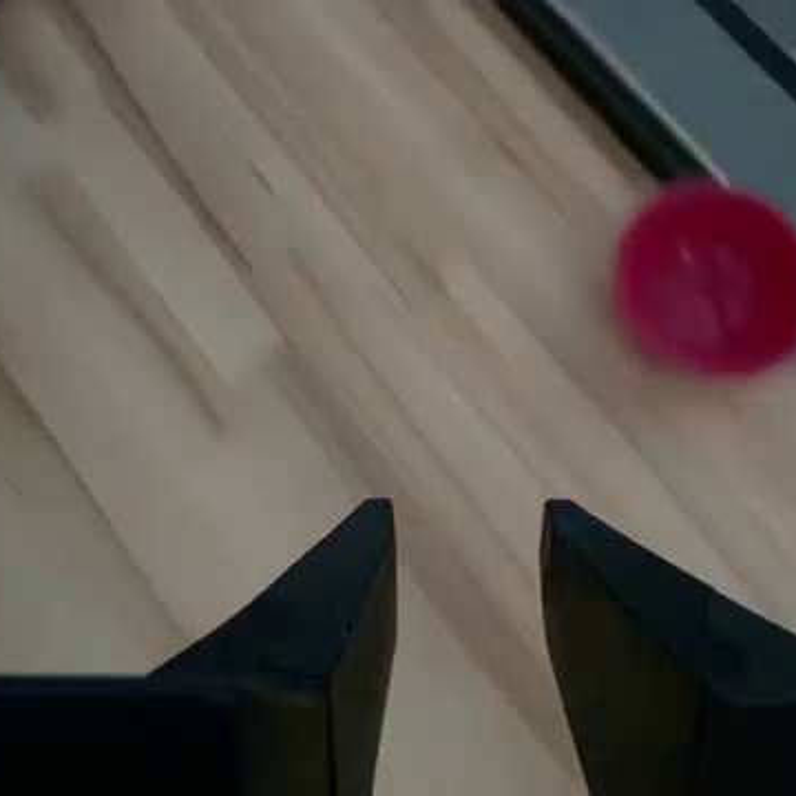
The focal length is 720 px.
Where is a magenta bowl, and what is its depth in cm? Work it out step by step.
Pixel: (719, 279)
Edges: (718, 184), (718, 376)
Apparent span = 376 − 184 = 192 px
Actual span ≈ 10.8 cm
Depth = focal length × actual span ÷ apparent span = 720 × 10.8 ÷ 192 = 40.5 cm
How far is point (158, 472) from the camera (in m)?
0.391
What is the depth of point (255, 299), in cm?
42.0
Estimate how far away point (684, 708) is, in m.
0.063
